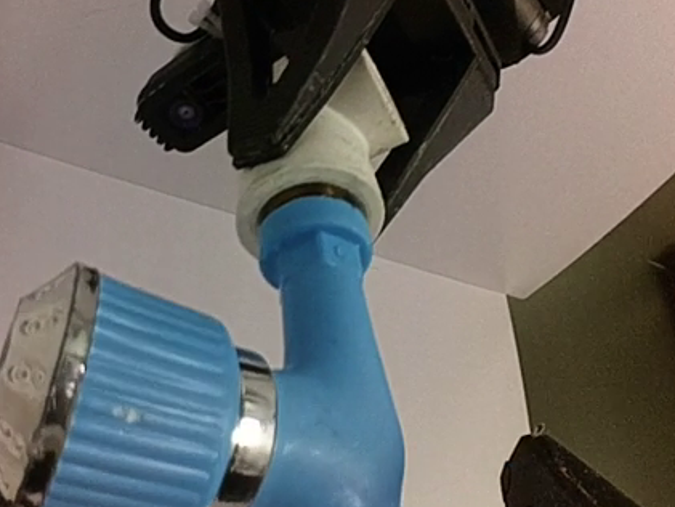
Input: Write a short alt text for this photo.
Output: Black gripper above a blue plastic fixture
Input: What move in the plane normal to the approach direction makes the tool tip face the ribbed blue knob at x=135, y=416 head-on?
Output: Left by 0.021 m, up by 0.036 m.
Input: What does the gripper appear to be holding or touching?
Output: A white plastic piece
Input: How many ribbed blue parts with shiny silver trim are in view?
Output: One
